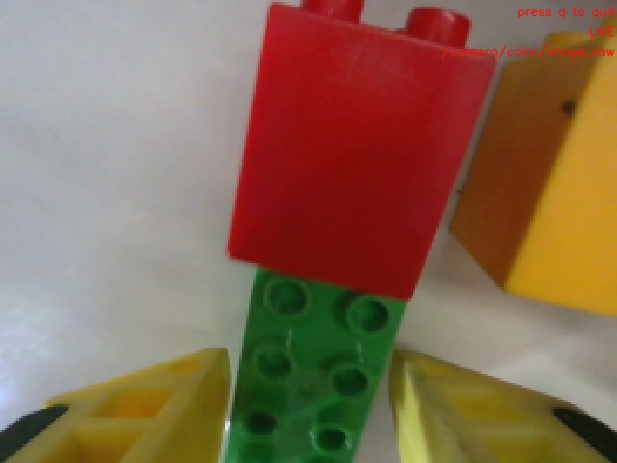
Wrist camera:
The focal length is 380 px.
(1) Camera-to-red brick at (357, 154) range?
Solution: 5.5 centimetres
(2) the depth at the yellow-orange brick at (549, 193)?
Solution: 5.5 centimetres
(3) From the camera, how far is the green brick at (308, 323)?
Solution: 7.4 centimetres
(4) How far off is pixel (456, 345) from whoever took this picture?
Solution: 10.0 centimetres
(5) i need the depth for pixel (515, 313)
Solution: 9.5 centimetres
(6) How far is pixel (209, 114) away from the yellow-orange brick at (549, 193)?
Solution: 6.8 centimetres
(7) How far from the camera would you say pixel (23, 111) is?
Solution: 8.9 centimetres
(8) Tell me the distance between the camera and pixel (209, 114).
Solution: 8.6 centimetres
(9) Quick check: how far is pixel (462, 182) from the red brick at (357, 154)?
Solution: 4.3 centimetres
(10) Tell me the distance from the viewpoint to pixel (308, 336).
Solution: 7.5 centimetres
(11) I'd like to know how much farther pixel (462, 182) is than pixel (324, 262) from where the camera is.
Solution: 2.6 centimetres
